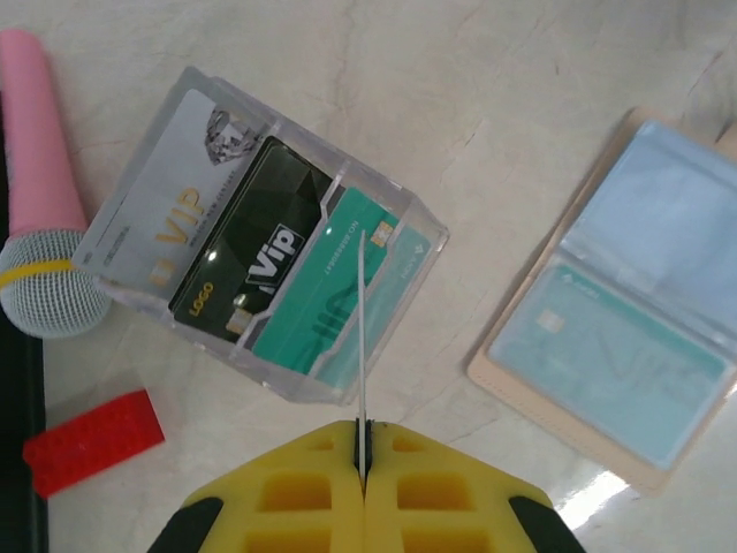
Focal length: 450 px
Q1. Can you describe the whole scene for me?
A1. A clear plastic holder with white, black and green VIP-style cards sits on a pale marbled surface, with yellow gripper jaws in front of it. To the left are a pink microphone with a silver mesh head and a red block beside a dark edge. On the right lies a beige wallet with clear sleeves and a teal card inside.

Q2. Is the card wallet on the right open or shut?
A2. It's open.

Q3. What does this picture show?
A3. A yellow gripper reaches over a marbled surface holding a clear card holder, an open card wallet, a pink microphone and a red block.

Q4. Length of the straight line joining the thin card at 311,294 and the pale teal card at 628,369 in mm?
A4. 151 mm.

Q5. what is distance of the pale teal card at 628,369 to the camera
In mm, please.
A5. 210 mm.

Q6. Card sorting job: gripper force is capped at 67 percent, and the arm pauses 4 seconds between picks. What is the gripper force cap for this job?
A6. The gripper force is capped at 67 percent.

Q7. The thin card at 311,294 is how far from the camera in mm?
A7. 200 mm.

Q8. Compared to the spot at pixel 211,250, how much farther from the lens is the spot at pixel 397,181 in mm?
A8. 51 mm.

